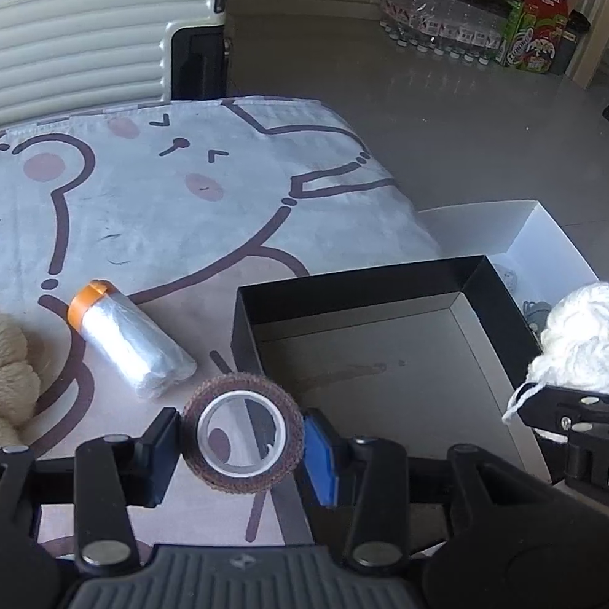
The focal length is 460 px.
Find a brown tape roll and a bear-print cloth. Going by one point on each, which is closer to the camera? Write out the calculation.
Brown tape roll: pixel (210, 464), depth ≈ 13.5 cm
Bear-print cloth: pixel (182, 203), depth ≈ 41.8 cm
Compare the depths: 13.5 < 41.8
Closer to the camera: brown tape roll
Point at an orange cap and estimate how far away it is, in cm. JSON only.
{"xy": [97, 289], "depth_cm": 30.3}
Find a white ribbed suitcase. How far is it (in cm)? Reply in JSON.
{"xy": [26, 40], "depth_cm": 39.4}
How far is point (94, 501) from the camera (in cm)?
7.4
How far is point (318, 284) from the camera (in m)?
0.297
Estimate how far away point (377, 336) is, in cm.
34.4
